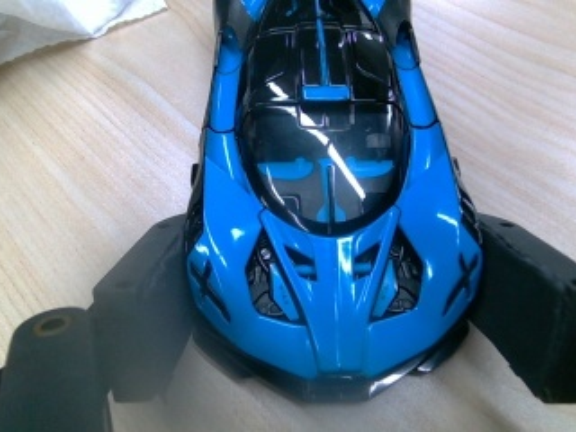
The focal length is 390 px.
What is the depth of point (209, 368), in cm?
9.4
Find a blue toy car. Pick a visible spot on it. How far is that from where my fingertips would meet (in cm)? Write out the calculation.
Where the fingertips would meet: at (325, 238), depth ≈ 11.2 cm
Blue toy car: at (333, 238), depth ≈ 7.7 cm
Ahead = object depth - fingertip depth = 7.7 - 11.2 = -3.5 cm
Right of the fingertips ≈ -0.1 cm
Down from the fingertips ≈ -0.2 cm
Total distance = √(ahead² + right² + down²) = √((-3.5)² + (-0.1)² + (-0.2)²) = 3.5 cm
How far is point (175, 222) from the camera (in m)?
0.09
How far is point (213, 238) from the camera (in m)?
0.08
